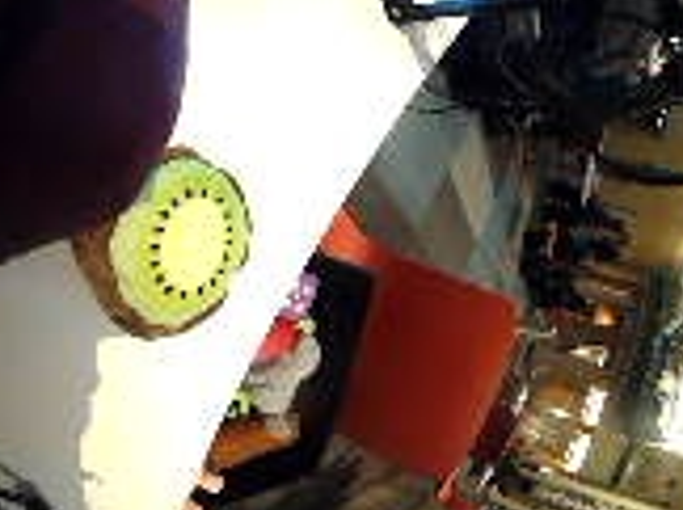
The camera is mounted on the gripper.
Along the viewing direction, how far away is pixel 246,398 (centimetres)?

47.1

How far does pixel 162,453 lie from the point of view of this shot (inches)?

5.5

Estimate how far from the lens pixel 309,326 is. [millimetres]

534

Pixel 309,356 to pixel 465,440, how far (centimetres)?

29.5

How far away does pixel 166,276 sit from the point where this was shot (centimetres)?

9.5

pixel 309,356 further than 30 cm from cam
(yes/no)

yes

